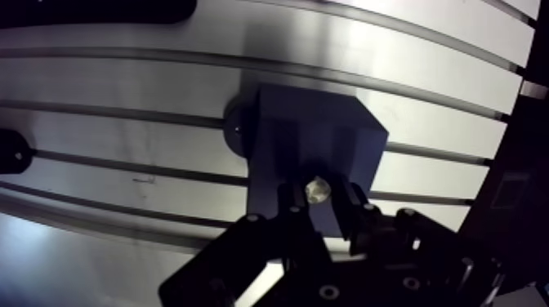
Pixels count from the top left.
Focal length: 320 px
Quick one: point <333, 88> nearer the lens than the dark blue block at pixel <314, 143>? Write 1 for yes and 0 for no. 0
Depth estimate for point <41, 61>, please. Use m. 0.209 m from the camera.
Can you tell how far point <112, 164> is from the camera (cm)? That's 26.1 cm.
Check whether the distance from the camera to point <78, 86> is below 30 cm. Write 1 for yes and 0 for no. 1
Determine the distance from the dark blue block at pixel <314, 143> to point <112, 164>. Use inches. Approximately 7.4 in.
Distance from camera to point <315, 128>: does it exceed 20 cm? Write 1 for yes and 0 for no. 0
